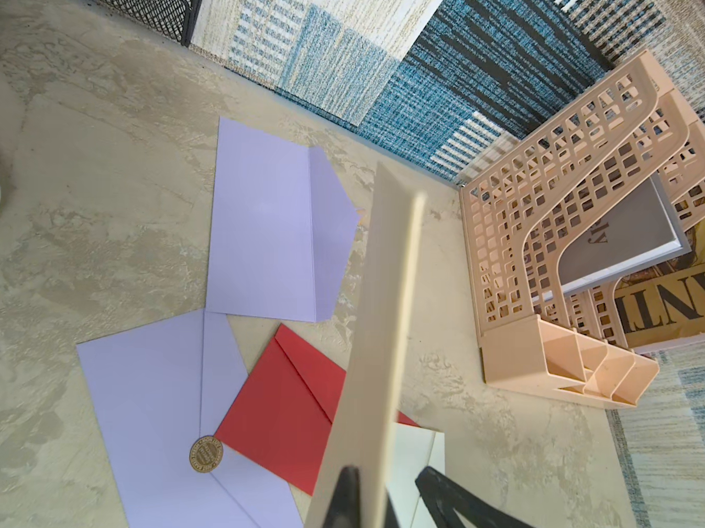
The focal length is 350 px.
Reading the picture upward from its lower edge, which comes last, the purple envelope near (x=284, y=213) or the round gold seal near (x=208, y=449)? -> the purple envelope
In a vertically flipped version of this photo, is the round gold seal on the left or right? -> left
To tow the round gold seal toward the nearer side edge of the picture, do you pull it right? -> no
